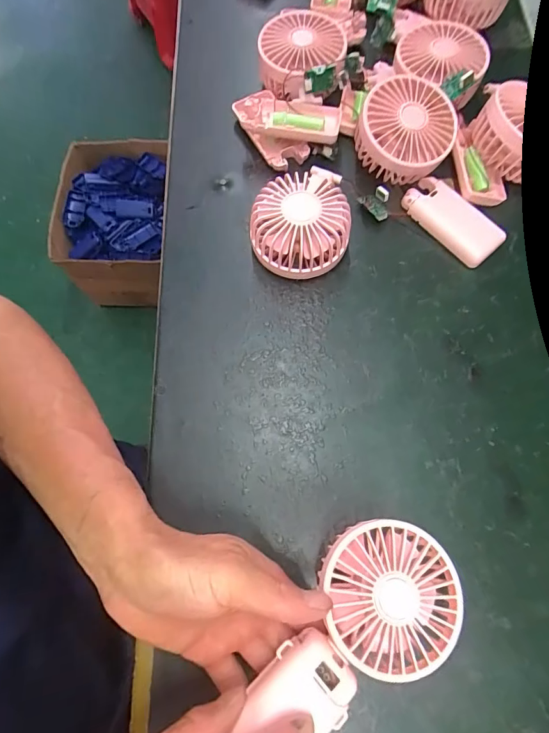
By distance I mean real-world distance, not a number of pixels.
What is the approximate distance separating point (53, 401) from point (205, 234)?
0.206 meters

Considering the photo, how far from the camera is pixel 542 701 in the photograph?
0.266 m

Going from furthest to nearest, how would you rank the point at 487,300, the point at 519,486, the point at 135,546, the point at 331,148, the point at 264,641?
1. the point at 331,148
2. the point at 487,300
3. the point at 519,486
4. the point at 264,641
5. the point at 135,546

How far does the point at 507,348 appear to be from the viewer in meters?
0.344

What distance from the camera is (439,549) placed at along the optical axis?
26.1 centimetres

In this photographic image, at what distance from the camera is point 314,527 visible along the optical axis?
30.5 cm

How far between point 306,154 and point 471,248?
0.184m

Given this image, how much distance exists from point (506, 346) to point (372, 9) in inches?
15.50

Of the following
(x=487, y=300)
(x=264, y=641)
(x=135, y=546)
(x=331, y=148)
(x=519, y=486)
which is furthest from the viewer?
(x=331, y=148)

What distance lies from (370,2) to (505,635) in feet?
1.976

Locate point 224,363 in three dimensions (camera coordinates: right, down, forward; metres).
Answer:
(-0.043, -0.002, 0.344)

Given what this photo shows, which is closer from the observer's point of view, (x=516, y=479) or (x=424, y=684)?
(x=424, y=684)

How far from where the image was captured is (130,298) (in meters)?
1.107

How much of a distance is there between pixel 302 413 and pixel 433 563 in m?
0.138

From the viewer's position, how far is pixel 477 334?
348mm

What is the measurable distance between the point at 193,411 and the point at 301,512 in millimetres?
118

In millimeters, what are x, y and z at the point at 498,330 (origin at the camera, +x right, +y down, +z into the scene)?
(193, -31, 349)

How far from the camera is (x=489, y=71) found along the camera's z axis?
39.3 cm

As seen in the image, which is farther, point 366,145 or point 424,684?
point 366,145

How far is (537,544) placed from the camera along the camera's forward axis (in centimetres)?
29.8

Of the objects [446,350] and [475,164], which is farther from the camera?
[475,164]

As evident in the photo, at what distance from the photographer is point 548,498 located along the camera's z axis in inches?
12.10

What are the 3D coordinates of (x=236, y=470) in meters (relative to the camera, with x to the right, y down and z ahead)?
(-0.030, 0.082, 0.316)
